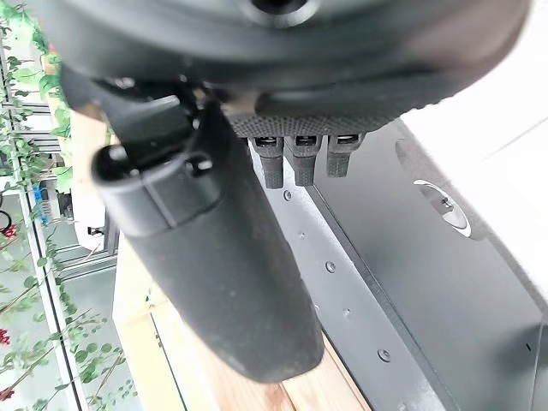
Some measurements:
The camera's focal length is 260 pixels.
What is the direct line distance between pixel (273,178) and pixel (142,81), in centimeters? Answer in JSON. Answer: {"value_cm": 11.4}
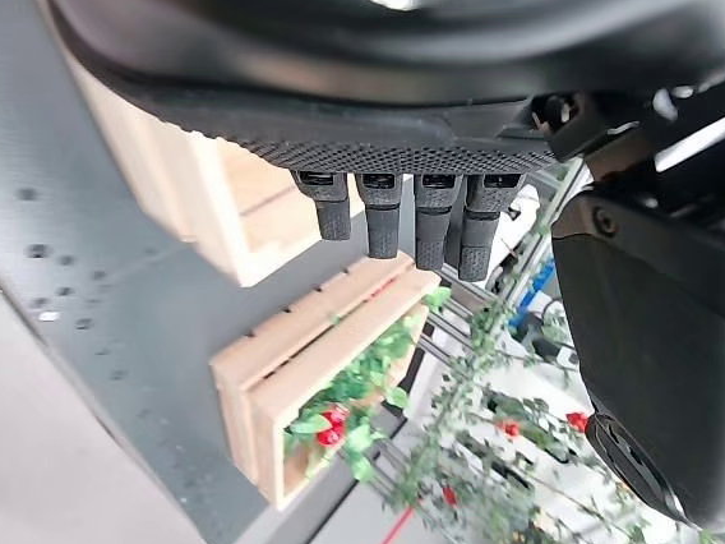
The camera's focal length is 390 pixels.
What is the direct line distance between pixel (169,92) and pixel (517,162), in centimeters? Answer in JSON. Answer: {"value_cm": 6.2}
